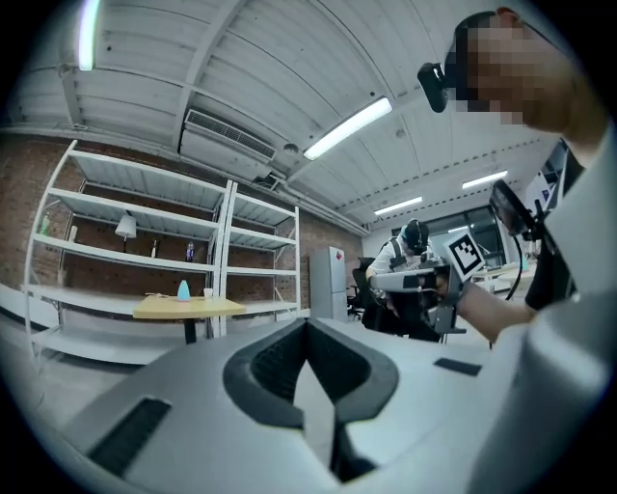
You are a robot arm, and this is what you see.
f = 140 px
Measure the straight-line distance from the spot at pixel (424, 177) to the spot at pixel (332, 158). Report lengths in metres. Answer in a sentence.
The distance is about 2.09 metres.
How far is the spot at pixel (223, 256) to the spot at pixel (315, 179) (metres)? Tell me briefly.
Best guess: 2.33 metres.
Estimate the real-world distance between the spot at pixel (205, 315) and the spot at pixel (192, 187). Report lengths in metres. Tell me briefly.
Around 1.40 metres.
